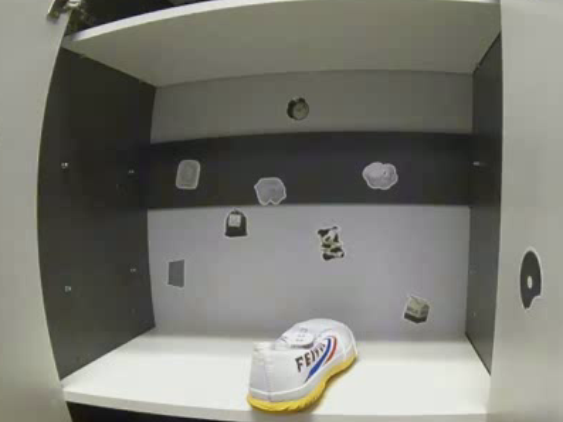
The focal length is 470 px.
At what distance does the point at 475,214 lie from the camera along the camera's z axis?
56.7cm

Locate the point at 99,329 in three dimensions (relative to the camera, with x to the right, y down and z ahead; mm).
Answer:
(-266, 168, 580)

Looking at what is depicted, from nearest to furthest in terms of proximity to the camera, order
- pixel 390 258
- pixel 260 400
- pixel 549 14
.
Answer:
pixel 549 14 → pixel 260 400 → pixel 390 258

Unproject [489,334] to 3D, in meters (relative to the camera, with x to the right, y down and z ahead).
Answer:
(0.232, 0.156, 0.445)

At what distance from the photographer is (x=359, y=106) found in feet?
2.16

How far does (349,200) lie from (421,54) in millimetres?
261

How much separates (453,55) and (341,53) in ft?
0.49

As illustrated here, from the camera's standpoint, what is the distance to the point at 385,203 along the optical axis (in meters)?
0.64

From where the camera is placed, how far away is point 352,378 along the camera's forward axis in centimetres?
45.6

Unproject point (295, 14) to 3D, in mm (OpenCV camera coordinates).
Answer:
(-1, -251, 463)

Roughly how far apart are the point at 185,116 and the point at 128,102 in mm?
103

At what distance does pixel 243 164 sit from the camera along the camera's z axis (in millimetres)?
693

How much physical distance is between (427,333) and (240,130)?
45.5 centimetres

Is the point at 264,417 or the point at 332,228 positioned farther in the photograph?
the point at 332,228

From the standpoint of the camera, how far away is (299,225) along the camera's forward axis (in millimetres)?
671

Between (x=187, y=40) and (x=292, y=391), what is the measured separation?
47.7 cm

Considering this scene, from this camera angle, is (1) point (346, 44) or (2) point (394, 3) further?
(1) point (346, 44)

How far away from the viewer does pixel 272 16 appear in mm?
466

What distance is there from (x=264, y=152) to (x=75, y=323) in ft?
1.26

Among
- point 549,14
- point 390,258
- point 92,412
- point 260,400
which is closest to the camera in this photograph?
point 549,14

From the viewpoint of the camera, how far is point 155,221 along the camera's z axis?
0.72 m

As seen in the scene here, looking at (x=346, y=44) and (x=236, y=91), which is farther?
(x=236, y=91)

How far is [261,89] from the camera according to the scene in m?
0.69
